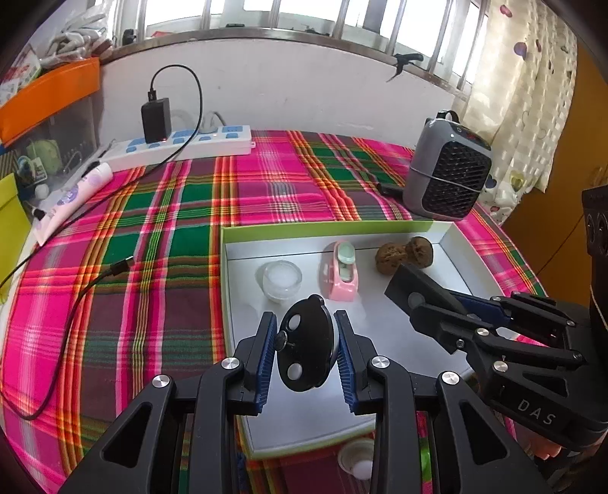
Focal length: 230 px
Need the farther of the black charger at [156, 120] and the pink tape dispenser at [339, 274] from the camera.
the black charger
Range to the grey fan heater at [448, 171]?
22.2 cm
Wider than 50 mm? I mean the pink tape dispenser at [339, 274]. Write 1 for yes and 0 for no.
0
